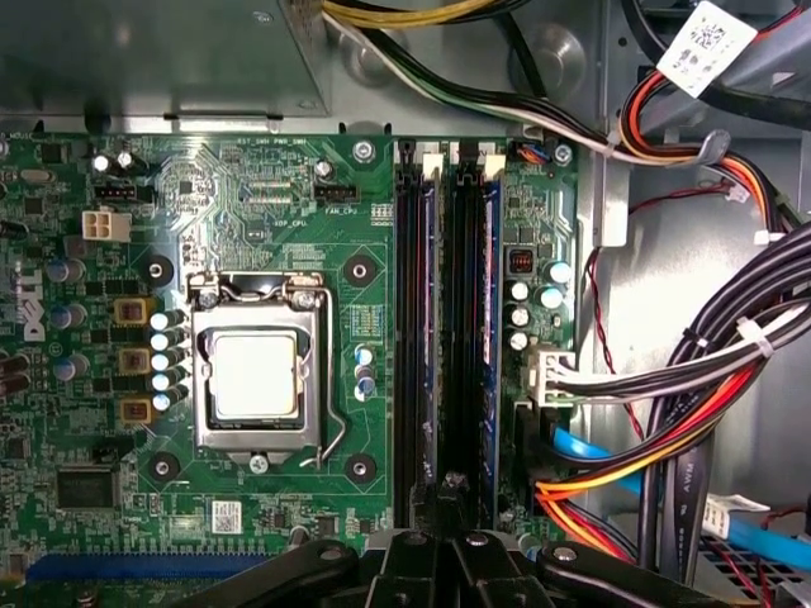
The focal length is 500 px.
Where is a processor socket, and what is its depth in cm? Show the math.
Pixel: (252, 376)
Edges: (257, 274), (257, 451)
Span in pixels = 451 - 274 = 177 px
Real span ~ 6.6 cm
Distance from the camera = focal length * real span / span in pixels = 500 * 6.6 / 177 = 18.6 cm
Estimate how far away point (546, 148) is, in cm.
18.1
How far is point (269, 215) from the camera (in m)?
0.185
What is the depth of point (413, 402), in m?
0.188
